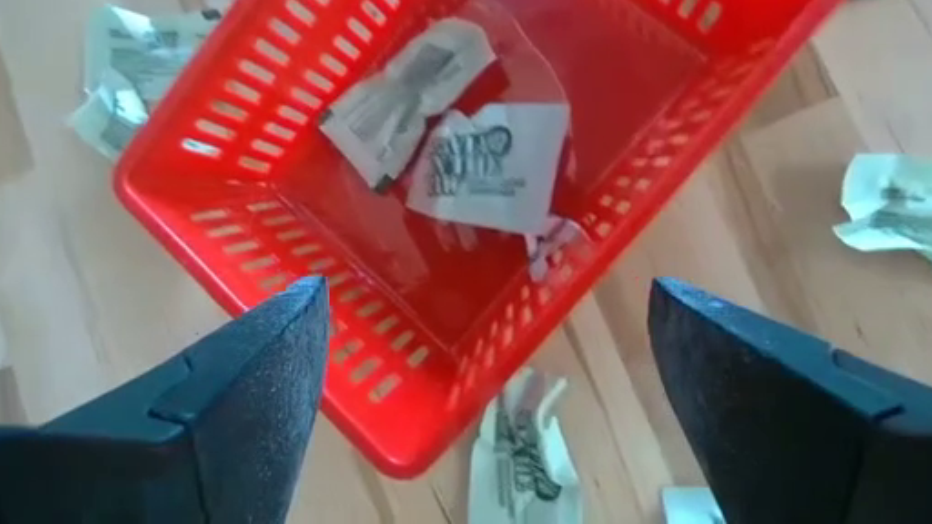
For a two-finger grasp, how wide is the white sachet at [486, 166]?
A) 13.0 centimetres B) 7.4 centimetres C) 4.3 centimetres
C) 4.3 centimetres
